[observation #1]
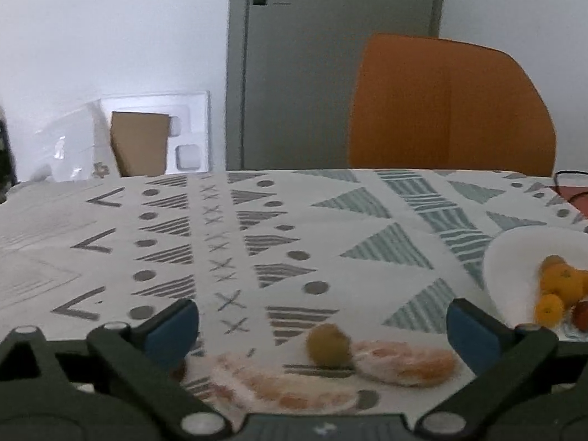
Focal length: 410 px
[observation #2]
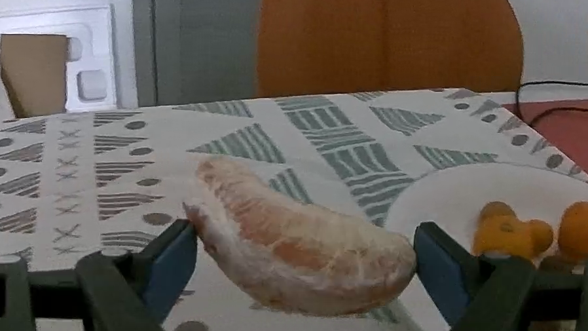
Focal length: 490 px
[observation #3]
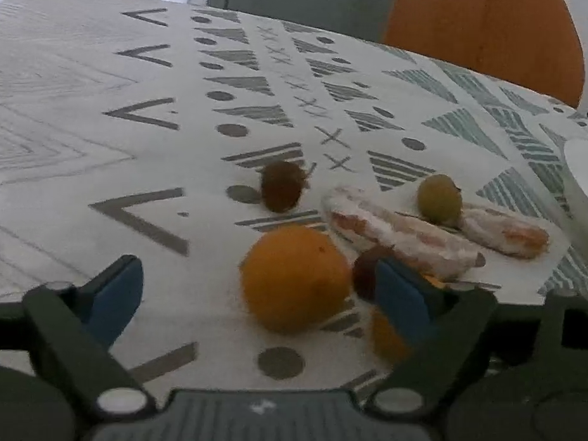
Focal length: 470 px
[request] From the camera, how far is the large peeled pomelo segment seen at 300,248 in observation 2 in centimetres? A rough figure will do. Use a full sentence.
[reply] The z-distance from the camera to the large peeled pomelo segment seen at 300,248 in observation 2 is 13 cm.
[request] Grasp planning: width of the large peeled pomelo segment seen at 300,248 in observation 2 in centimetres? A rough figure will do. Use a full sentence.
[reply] To grasp the large peeled pomelo segment seen at 300,248 in observation 2, the gripper must open about 3 cm.
